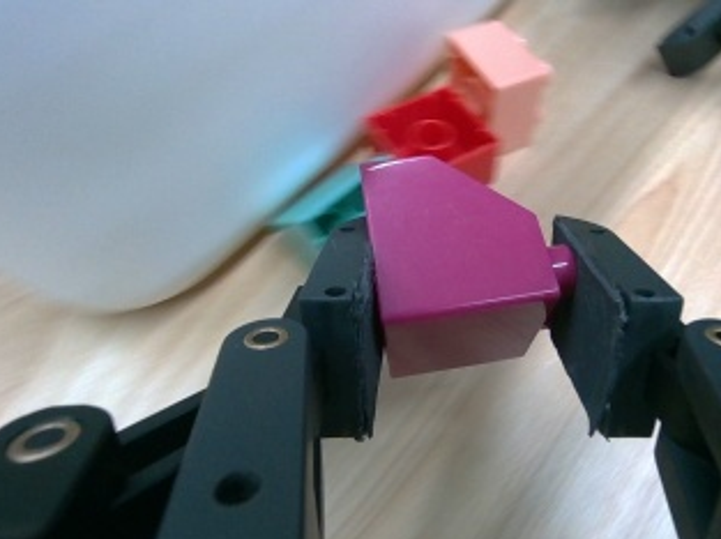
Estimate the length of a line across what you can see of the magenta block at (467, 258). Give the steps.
Physical span ≈ 3.2 cm
Edges: (376, 270), (547, 248)
Span in the image = sqrt((547 - 376)^2 + (270 - 248)^2) = 172 px
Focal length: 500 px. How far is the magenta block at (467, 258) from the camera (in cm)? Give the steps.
Depth = focal length * physical span / span in the image = 500 * 3.2 / 172 = 9.3 cm
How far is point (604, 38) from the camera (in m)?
0.219
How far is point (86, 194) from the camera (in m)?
0.101
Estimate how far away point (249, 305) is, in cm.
15.0
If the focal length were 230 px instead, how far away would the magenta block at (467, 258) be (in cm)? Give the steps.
Depth = focal length * physical span / span in the image = 230 * 3.2 / 172 = 4.3 cm
